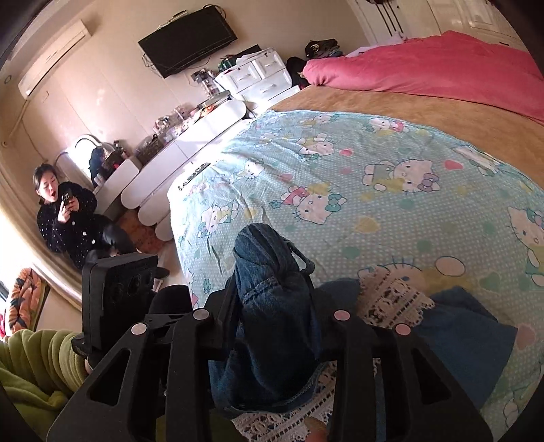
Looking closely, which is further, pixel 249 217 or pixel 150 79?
pixel 150 79

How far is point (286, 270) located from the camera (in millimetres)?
125

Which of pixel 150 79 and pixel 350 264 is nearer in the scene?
pixel 350 264

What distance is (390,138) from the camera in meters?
0.342

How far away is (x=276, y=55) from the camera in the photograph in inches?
53.70

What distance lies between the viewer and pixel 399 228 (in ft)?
0.736

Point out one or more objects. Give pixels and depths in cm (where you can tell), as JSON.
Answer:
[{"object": "pink duvet", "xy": [442, 68]}, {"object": "wall TV", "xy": [187, 41]}, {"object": "sheet", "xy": [340, 177], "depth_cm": 34.5}, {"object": "pants", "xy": [272, 306], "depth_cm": 11.5}, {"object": "cluttered dresser", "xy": [190, 136], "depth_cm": 135.5}, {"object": "phone", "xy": [67, 198]}]

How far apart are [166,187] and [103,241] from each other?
628mm

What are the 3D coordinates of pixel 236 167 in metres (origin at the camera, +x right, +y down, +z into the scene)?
(-0.099, -0.167, 0.595)

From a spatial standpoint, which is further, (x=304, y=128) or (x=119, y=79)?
(x=119, y=79)

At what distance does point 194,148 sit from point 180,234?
1101 millimetres

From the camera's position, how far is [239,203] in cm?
44.4

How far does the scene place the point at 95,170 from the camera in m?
1.271

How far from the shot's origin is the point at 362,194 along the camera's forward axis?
293 millimetres

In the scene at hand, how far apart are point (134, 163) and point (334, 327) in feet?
5.304

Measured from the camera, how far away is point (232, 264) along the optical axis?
0.331m

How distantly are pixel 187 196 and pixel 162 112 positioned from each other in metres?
1.355

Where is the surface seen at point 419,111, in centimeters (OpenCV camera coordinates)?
(36.2, -27.3, 35.3)
